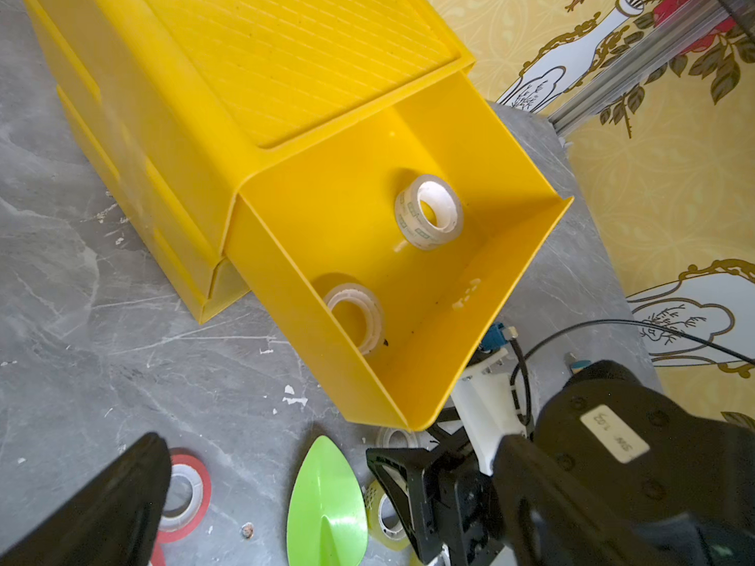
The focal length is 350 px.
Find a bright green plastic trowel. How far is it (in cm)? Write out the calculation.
Location: (326, 517)
Edge pixels: (289, 506), (364, 506)
Size in pixels = 364 − 289 = 75 px
True size ≈ 6.6 cm
Distance = focal length × true size ÷ size in pixels = 350 × 6.6 ÷ 75 = 30.8 cm
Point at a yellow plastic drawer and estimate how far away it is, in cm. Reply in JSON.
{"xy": [315, 236], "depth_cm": 21.2}
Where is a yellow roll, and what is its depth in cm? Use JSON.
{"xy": [391, 536], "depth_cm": 29.7}
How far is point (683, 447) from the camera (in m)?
0.125
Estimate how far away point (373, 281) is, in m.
0.219
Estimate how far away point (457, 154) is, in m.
0.260
